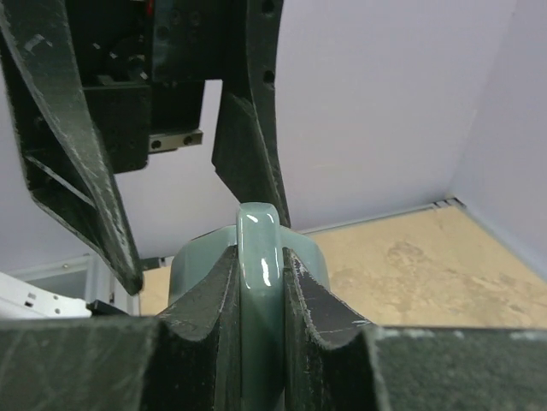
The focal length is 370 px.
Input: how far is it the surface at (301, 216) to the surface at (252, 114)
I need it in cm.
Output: 64.5 centimeters.
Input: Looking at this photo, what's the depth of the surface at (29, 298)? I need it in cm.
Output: 37.6 centimeters.
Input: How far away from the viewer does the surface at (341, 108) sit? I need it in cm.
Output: 69.3 centimeters.
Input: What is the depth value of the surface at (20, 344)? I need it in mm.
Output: 32 millimeters.
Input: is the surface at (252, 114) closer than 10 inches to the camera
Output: Yes.
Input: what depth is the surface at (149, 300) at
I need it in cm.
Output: 62.9 centimeters.
